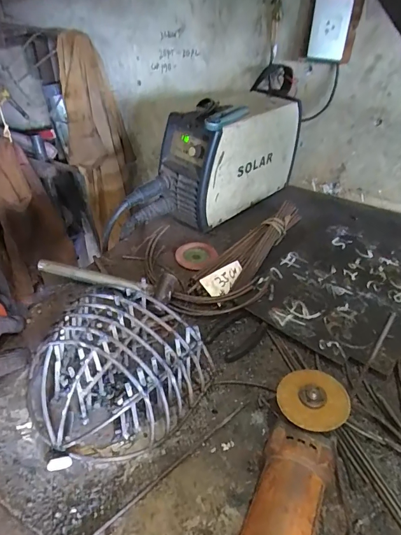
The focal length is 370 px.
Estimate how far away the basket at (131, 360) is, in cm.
47.4
